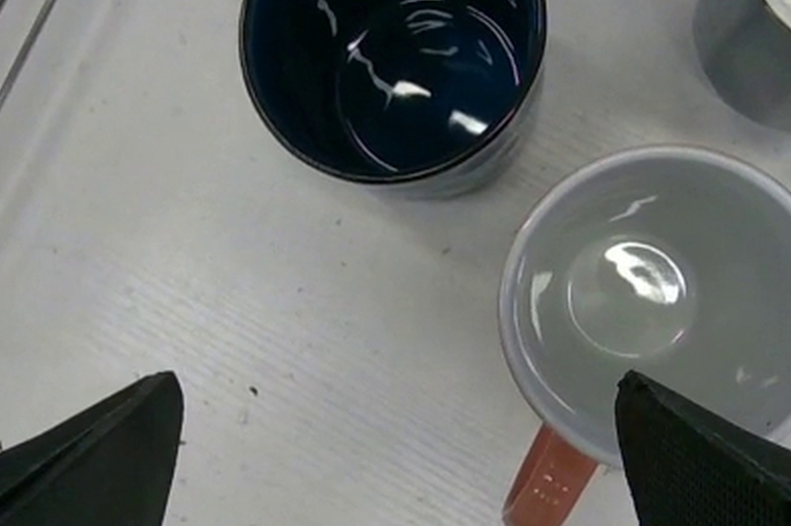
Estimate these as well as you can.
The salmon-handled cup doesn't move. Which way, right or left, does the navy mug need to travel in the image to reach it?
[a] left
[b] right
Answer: b
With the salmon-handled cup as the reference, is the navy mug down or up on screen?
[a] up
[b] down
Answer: a
